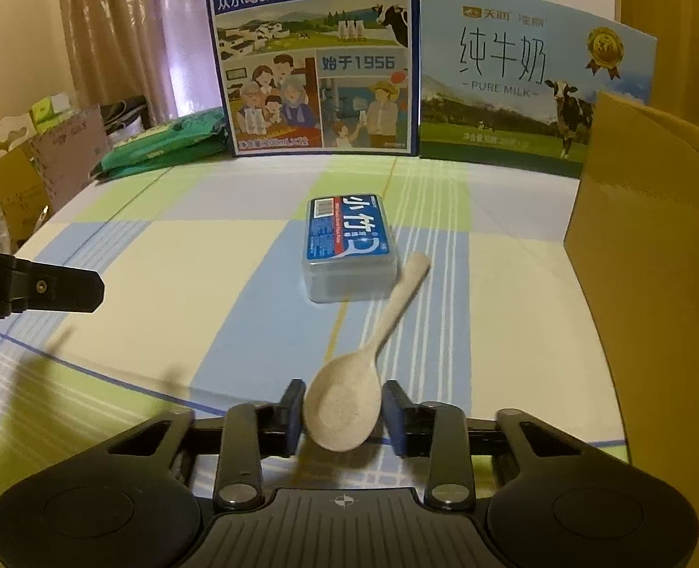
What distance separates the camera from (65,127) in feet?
2.560

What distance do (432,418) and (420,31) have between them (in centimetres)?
35.3

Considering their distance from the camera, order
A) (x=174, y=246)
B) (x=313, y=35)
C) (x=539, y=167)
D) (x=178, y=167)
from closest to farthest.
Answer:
(x=174, y=246)
(x=313, y=35)
(x=539, y=167)
(x=178, y=167)

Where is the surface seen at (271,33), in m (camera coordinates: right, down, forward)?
(-0.080, -0.267, 0.311)

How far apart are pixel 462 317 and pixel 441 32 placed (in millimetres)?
282

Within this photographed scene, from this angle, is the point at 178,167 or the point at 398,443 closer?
the point at 398,443

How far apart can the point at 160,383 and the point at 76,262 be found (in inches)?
7.81

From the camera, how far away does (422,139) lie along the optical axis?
369mm

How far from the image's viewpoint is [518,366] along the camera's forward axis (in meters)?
0.177

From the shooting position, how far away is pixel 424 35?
294 millimetres

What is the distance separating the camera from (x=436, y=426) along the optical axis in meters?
0.084

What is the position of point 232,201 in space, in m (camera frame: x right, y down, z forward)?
(-0.112, -0.081, 0.332)

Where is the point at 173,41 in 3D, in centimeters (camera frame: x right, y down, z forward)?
(-68.0, -96.2, 106.4)

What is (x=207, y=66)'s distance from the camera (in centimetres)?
115.2

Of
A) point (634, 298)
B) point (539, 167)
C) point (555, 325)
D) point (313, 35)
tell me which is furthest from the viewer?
point (539, 167)

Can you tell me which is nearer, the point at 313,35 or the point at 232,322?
the point at 232,322

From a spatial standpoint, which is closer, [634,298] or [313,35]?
[634,298]

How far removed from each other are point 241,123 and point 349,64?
144mm

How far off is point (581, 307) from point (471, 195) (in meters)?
0.154

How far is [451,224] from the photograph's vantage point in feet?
0.921

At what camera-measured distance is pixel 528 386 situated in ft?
0.549

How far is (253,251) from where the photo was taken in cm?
26.6

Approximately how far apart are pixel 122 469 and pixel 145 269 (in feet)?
0.798
